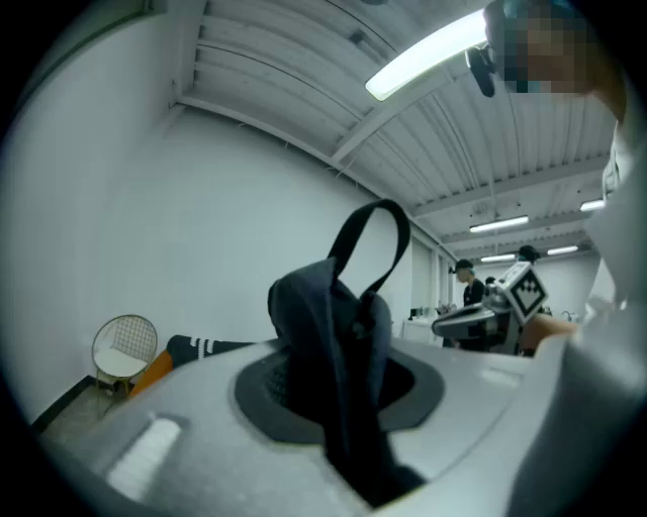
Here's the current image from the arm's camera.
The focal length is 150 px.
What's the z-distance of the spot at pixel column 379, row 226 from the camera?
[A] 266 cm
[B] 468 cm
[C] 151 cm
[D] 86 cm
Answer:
[A]
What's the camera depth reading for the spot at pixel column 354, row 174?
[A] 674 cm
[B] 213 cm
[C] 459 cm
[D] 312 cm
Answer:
[B]
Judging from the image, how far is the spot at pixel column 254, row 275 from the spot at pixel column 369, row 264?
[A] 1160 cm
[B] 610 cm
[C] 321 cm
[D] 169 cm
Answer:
[D]
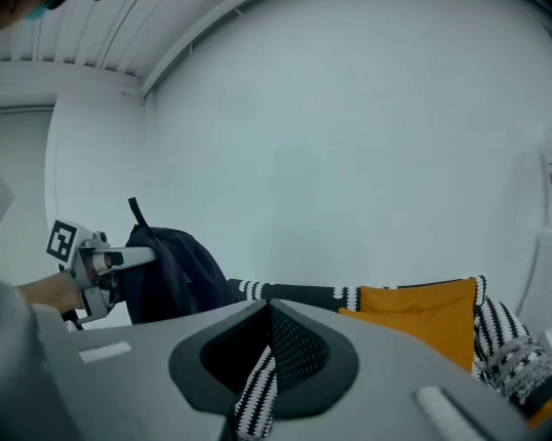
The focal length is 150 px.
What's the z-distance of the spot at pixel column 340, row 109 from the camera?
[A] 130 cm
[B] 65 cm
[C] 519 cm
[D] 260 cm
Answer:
[B]
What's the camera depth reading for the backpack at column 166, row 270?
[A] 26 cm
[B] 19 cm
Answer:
[B]
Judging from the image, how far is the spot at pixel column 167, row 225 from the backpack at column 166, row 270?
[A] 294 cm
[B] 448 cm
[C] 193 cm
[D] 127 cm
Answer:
[D]
